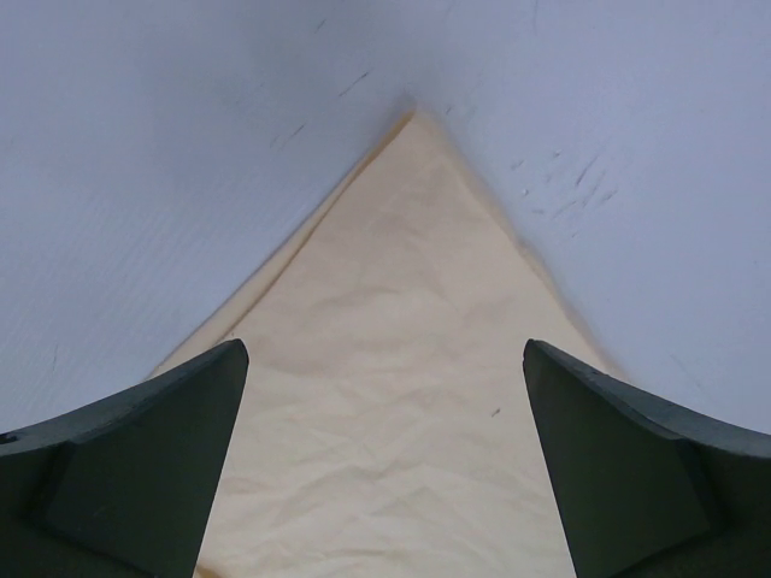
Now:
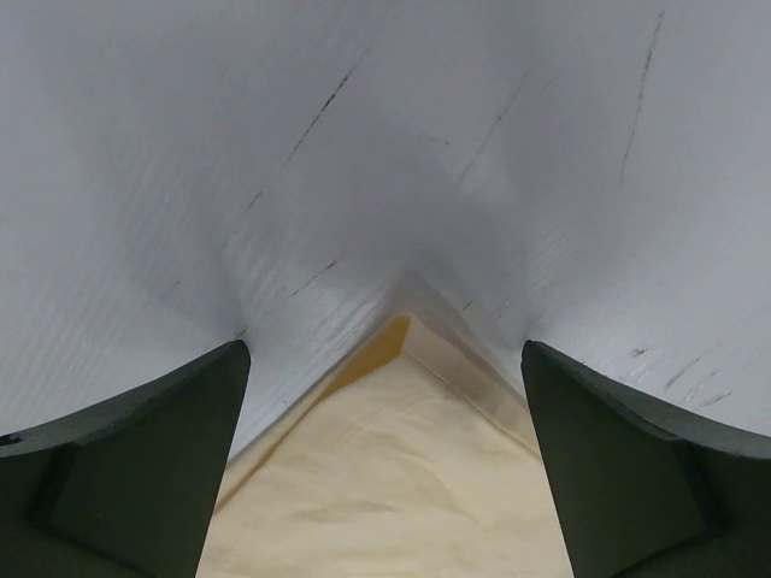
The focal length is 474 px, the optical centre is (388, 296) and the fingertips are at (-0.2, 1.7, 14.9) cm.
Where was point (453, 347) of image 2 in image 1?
[446, 120]
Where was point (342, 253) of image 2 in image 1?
[371, 67]
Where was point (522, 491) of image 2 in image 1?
[491, 270]
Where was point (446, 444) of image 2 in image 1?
[438, 221]
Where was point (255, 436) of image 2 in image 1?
[300, 221]
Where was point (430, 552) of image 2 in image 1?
[424, 342]
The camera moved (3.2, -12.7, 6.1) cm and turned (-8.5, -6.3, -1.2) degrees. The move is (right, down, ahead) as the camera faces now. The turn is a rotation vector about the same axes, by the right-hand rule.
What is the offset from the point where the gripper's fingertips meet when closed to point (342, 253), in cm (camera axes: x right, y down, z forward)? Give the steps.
In image 1: (371, 67)
Lens distortion: small
With the camera's turn undone = (371, 67) rotated by (8.5, 6.3, 1.2) degrees = (430, -28)
Disparity in y = -28 - 253 = -281 px
Pixels from centre = -28 - 296 = -324 px
Depth = (focal length · move down - pixels from centre · move ahead) / disparity = (474 · (-12.7) - (-324) · 6.1) / (-281) = (-6019.8 - (-1976.4)) / (-281) = -4043.4 / (-281) = 14.4 cm
Right of the camera = (x - centre x) · depth / focal length = (342 - 388) · 14.4 / 474 = -1.4 cm
Down from the camera = (y - centre y) · depth / focal length = (253 - 296) · 14.4 / 474 = -1.3 cm
Offset = (right, down, depth) - fingertips = (-1.4, -1.3, 14.4) - (-0.2, 1.7, 14.9) = (-1.2, -3.0, -0.5) cm
Between the fingers? no
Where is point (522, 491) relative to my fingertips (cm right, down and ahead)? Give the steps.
In image 1: (491, 270)
Lens distortion: small
With the camera's turn undone = (491, 270) rotated by (8.5, 6.3, 1.2) degrees = (551, 199)
Disparity in y = 199 - 491 = -292 px
Pixels from centre = 199 - 296 = -97 px
Depth = (focal length · move down - pixels from centre · move ahead) / disparity = (474 · (-12.7) - (-97) · 6.1) / (-292) = (-6019.8 - (-591.7)) / (-292) = -5428.1 / (-292) = 18.6 cm
Right of the camera = (x - centre x) · depth / focal length = (522 - 388) · 18.6 / 474 = 5.3 cm
Down from the camera = (y - centre y) · depth / focal length = (491 - 296) · 18.6 / 474 = 7.7 cm
Offset = (right, down, depth) - fingertips = (5.3, 7.7, 18.6) - (-0.2, 1.7, 14.9) = (5.5, 6.0, 3.7) cm
Between the fingers? no
